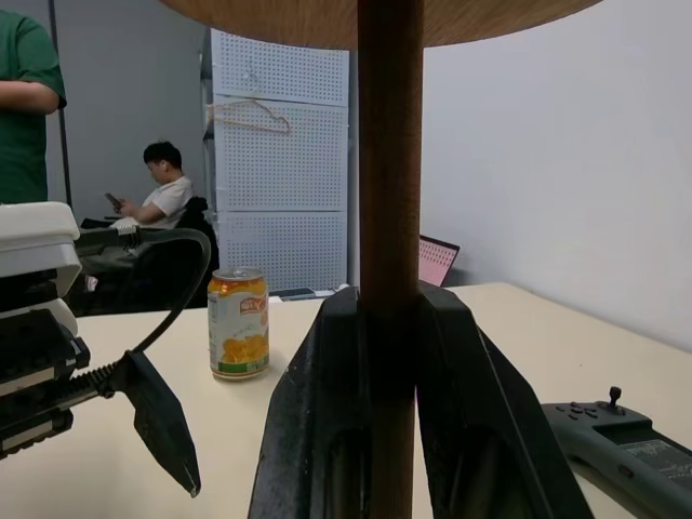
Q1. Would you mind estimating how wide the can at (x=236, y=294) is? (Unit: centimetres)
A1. roughly 6.0 cm

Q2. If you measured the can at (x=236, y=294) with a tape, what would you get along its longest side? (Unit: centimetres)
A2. roughly 11.6 cm

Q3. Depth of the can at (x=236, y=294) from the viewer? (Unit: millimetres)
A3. roughly 433 mm

